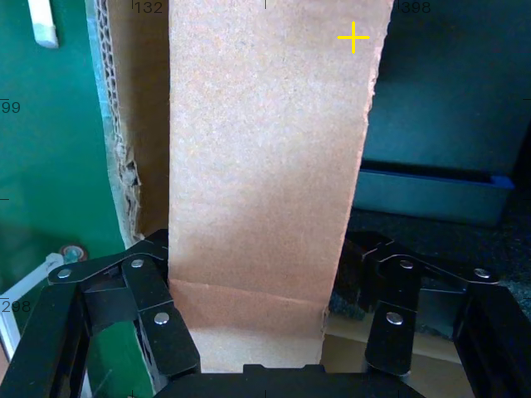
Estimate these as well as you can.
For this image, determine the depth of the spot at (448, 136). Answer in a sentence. The range from the camera to the spot at (448, 136) is 14.4 inches.
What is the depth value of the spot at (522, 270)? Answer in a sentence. The distance between the lens and the spot at (522, 270) is 11.8 inches.
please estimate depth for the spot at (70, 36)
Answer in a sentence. The camera's distance to the spot at (70, 36) comes out to 33.5 inches.
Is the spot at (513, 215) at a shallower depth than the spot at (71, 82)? Yes.
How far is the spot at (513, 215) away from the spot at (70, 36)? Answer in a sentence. Going straight from the spot at (513, 215) to the spot at (70, 36) covers 38.0 inches.
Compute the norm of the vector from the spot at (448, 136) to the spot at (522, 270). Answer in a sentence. The distance from the spot at (448, 136) to the spot at (522, 270) is 5.4 inches.
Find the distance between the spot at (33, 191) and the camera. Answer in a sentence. From the viewpoint of this photo, the spot at (33, 191) is 46.1 inches away.
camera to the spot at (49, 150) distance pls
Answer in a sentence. The camera's distance to the spot at (49, 150) comes out to 41.9 inches.
